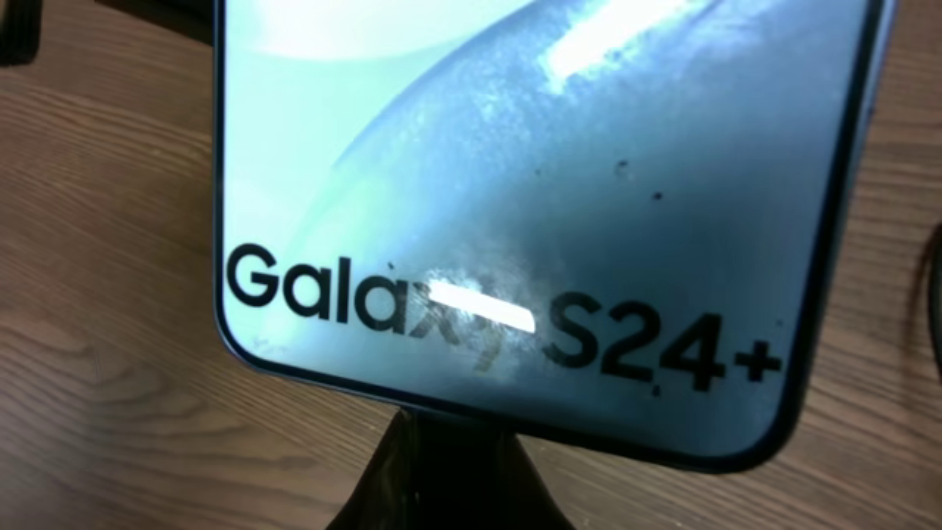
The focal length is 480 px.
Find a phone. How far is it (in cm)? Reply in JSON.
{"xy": [535, 181], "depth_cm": 5.3}
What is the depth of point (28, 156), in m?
0.37
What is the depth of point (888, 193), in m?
0.24
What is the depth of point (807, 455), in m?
0.22
